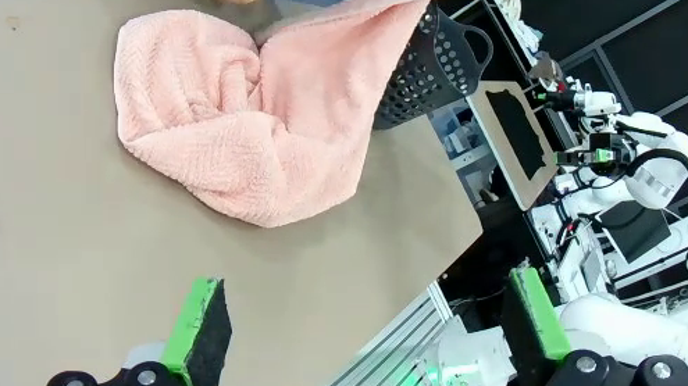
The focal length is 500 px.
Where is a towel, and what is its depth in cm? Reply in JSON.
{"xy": [259, 115], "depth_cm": 56.8}
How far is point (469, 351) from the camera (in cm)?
98.7
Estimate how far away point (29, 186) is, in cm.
38.1
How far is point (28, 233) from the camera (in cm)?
36.2
